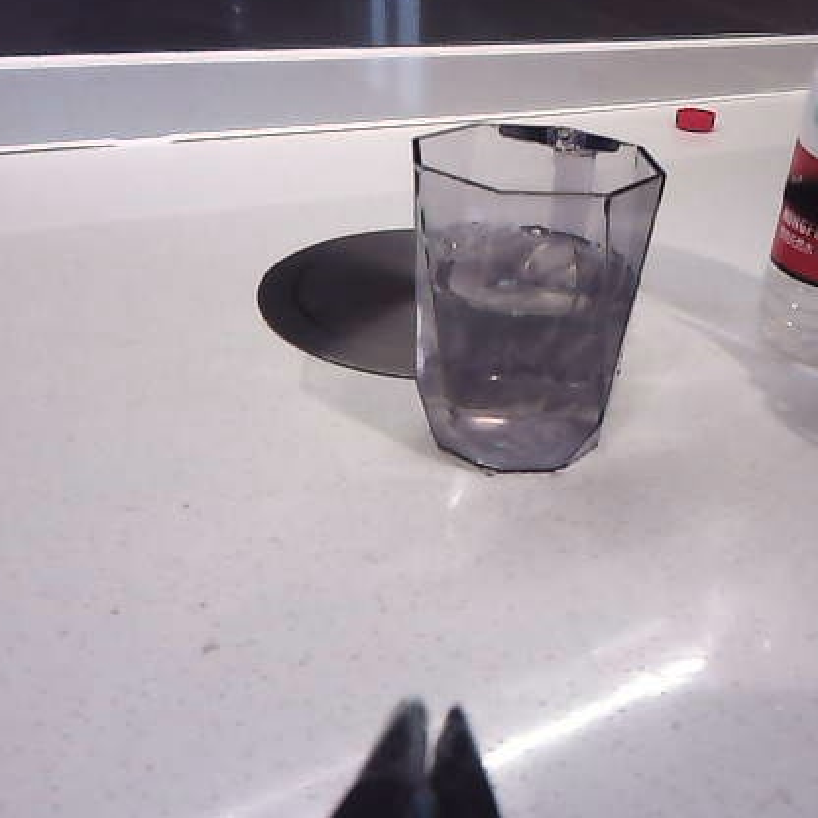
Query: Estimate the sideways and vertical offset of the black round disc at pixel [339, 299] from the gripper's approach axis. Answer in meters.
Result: Left by 0.078 m; down by 0.088 m.
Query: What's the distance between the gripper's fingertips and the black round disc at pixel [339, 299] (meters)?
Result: Approximately 0.336 m.
